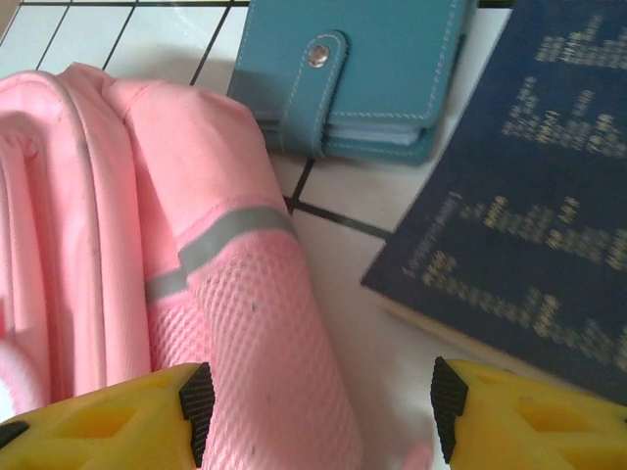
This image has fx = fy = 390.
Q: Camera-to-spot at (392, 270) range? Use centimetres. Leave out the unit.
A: 11.8
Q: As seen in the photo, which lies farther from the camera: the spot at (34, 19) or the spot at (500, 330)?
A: spot at (34, 19)
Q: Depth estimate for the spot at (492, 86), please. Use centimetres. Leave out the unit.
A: 13.2
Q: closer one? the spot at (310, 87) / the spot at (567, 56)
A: spot at (567, 56)
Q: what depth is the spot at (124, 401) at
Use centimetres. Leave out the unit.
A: 7.1
